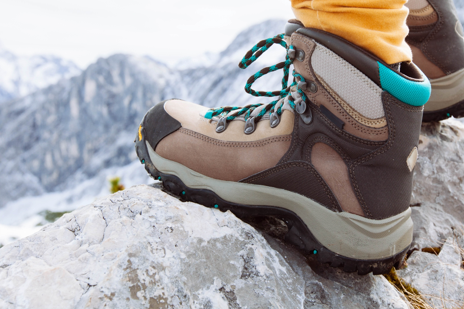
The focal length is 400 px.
Need the lugged rubber outsole near (284,214)'s length. I need it in metres.
Answer:
0.283
How long is the boot midsole near (310,212), measured along its longest visible side (metres)?
Answer:
0.259
